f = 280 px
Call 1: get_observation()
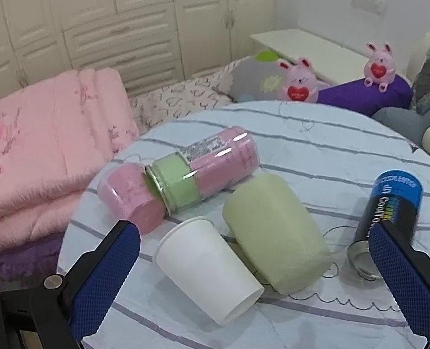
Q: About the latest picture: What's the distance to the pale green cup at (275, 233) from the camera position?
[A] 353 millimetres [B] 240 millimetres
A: [B]
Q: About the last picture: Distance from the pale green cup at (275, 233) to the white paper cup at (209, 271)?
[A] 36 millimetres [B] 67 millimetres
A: [B]
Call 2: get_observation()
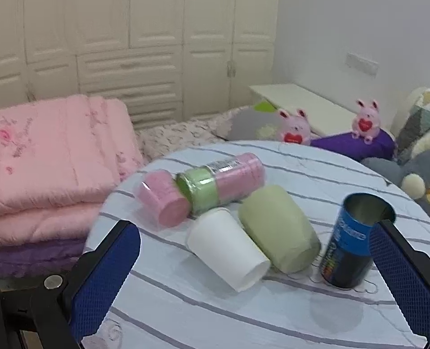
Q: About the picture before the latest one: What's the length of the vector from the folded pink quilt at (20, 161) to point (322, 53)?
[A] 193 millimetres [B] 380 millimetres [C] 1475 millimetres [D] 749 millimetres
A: [C]
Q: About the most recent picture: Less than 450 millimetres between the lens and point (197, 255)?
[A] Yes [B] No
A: [A]
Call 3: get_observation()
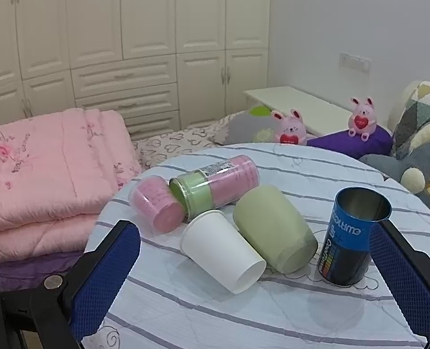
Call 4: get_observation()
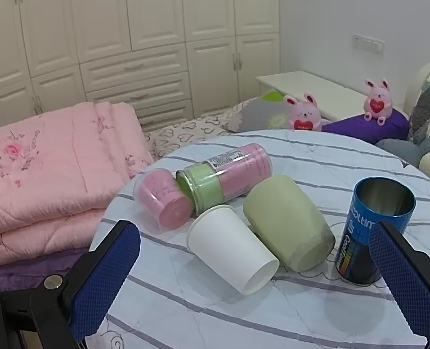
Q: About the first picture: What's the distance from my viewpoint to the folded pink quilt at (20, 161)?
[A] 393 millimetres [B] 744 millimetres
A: [B]
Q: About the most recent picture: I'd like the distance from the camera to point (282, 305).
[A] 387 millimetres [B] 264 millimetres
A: [B]
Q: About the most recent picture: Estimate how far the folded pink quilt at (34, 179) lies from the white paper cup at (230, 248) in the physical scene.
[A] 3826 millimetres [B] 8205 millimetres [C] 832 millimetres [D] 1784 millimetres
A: [C]
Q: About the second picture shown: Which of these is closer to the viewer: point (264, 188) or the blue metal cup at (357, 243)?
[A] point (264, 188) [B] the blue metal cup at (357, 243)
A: [B]
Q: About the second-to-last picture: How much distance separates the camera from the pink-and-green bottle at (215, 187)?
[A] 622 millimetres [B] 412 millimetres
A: [B]
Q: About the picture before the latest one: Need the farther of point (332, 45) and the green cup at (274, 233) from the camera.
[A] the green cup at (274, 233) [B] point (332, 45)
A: [B]
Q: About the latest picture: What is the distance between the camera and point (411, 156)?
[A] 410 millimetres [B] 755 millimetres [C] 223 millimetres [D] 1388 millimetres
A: [B]
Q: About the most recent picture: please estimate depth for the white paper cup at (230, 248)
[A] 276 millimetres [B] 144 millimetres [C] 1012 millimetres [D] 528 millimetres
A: [A]
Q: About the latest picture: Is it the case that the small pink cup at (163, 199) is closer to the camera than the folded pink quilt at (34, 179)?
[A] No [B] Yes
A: [B]
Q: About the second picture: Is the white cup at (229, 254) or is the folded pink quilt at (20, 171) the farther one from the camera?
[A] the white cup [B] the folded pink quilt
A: [B]
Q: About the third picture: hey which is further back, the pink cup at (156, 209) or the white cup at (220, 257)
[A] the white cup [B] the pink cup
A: [B]
